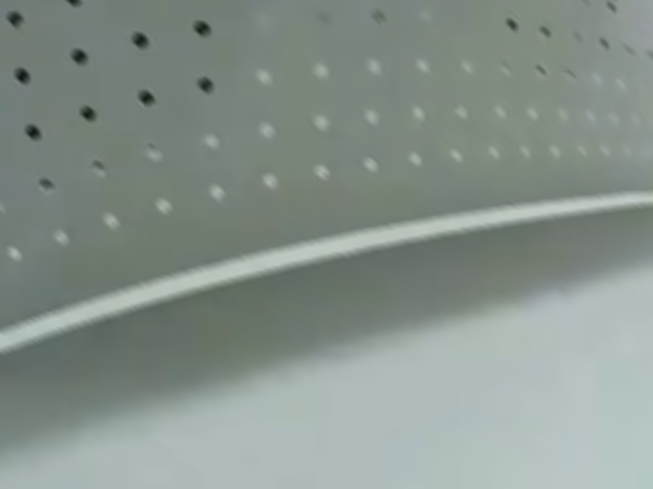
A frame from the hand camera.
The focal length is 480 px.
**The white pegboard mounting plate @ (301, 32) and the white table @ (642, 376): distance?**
Around 21.7 centimeters, point to point.

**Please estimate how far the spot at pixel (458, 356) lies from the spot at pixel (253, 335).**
Approximately 9.1 centimeters.

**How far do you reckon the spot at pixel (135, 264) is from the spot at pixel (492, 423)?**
I get 18.0 centimeters.

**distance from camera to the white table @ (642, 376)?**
I'd say 17.6 centimeters.

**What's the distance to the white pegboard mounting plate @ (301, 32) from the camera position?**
The depth is 20.4 centimeters.

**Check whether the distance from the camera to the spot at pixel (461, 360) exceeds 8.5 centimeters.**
yes

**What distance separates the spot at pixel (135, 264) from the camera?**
It's about 22.8 centimeters away.

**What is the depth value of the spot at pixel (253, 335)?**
Close to 21.1 centimeters.

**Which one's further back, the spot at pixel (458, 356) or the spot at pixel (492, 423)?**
The spot at pixel (458, 356) is deeper.

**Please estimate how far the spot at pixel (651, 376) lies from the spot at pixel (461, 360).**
About 9.2 centimeters.

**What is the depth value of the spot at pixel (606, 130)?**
Looks like 29.0 centimeters.

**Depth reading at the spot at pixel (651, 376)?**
17.5 centimeters.

